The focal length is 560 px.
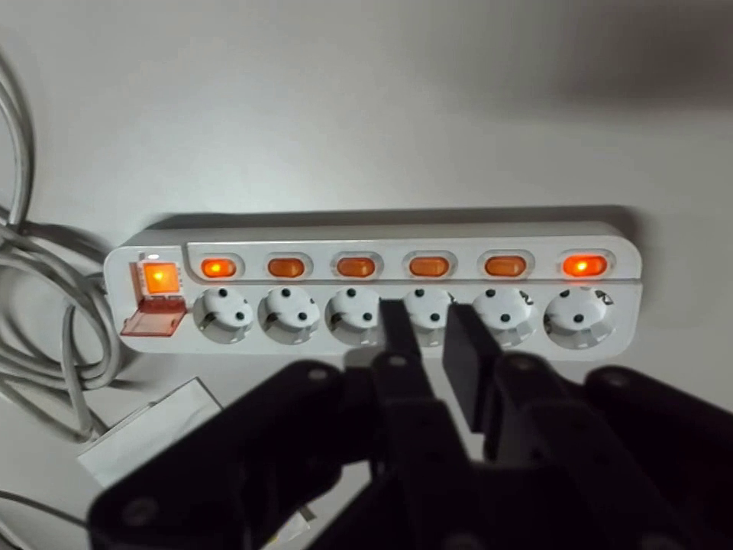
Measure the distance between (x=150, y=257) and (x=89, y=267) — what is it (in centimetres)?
7.8

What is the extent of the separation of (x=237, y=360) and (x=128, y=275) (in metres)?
0.103

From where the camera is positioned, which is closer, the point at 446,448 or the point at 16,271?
the point at 446,448

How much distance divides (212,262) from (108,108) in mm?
119

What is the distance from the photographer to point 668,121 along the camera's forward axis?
1.061 ft

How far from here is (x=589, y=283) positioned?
0.318 meters

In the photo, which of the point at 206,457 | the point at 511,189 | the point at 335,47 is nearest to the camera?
the point at 206,457

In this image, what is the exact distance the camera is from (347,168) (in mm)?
346

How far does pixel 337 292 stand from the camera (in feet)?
1.107

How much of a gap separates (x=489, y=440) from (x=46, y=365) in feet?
1.293

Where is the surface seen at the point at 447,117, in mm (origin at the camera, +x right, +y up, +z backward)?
(46, 92, -331)

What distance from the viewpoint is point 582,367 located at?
1.255 feet

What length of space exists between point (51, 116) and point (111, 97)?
0.044 meters

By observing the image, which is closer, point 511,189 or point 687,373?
point 511,189

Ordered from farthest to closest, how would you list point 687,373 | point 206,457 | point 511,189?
point 687,373
point 511,189
point 206,457

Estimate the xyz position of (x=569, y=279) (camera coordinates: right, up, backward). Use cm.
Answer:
(11.2, -0.2, -31.8)

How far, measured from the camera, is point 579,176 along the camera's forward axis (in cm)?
33.8

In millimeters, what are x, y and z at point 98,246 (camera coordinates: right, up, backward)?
(-188, 20, -380)

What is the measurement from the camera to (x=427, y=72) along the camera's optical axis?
323 millimetres

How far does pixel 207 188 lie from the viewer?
358 millimetres

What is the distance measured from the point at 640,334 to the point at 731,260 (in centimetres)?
6.7

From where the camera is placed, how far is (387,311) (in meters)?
0.162
